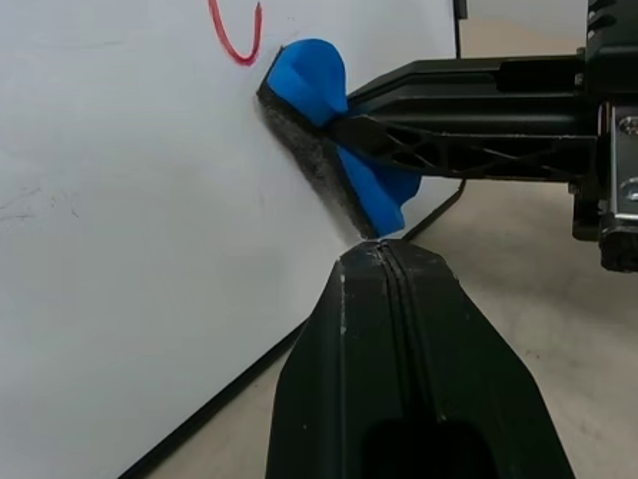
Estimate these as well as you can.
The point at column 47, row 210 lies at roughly 5 inches from the camera.
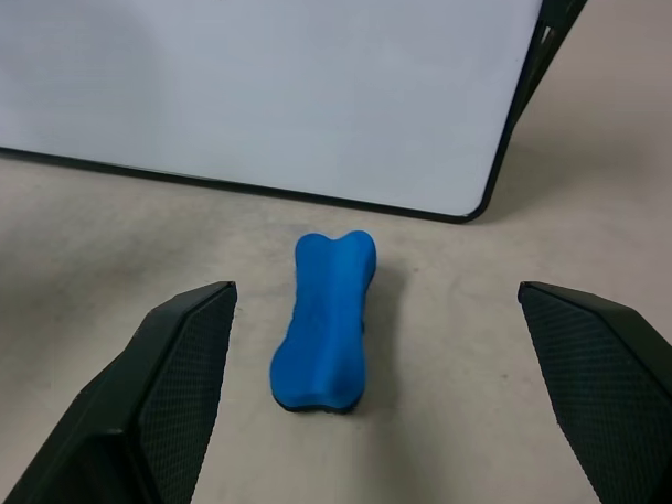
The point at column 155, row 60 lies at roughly 8 inches from the camera.
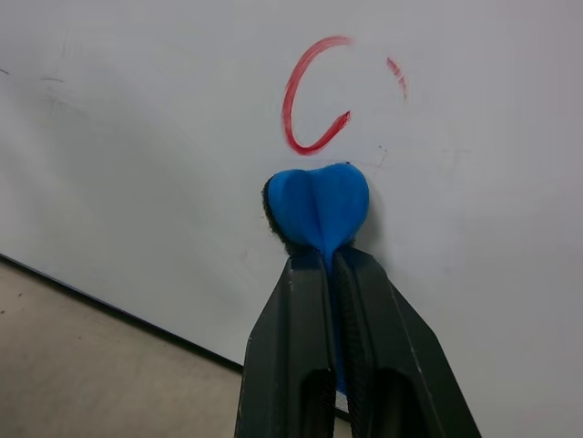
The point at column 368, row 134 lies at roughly 4 inches from the camera.
